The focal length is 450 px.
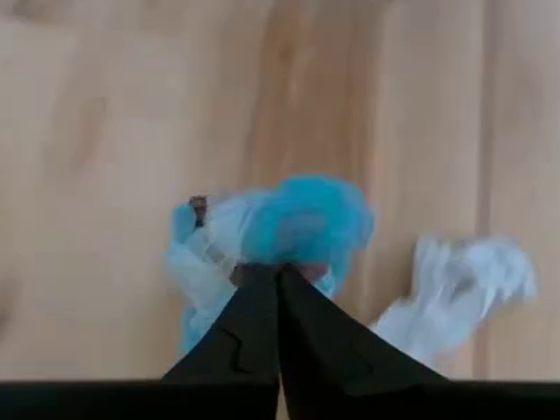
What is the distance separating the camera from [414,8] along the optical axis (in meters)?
0.216

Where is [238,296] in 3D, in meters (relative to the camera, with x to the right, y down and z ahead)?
(-0.008, 0.017, 0.088)

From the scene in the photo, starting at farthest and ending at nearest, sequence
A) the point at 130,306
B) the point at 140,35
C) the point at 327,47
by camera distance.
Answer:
the point at 327,47 > the point at 140,35 > the point at 130,306

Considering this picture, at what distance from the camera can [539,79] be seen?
0.737 feet

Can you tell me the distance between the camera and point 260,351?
0.066 metres

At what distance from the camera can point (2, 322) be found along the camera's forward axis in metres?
0.136

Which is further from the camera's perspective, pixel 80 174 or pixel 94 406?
pixel 80 174

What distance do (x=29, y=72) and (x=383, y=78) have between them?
145 millimetres

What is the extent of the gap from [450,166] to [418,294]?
66mm

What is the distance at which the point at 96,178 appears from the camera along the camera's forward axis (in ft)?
0.512

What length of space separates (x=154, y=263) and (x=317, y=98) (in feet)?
0.311

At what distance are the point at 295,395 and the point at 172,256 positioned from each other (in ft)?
0.283

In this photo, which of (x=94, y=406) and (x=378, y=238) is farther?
(x=378, y=238)

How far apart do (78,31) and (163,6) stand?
36mm

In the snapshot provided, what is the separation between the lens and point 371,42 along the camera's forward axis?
204 millimetres

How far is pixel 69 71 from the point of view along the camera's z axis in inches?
6.44

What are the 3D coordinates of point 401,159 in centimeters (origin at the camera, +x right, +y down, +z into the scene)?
(5.0, -2.1, 19.3)

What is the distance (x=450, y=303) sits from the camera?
0.154 metres

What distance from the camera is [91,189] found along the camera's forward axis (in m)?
0.155

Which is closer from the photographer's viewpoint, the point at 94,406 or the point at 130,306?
the point at 94,406

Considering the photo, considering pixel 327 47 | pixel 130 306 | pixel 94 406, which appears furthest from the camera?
pixel 327 47

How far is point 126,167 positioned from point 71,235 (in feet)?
0.103

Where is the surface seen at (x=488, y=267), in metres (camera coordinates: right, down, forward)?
(0.073, 0.020, 0.165)
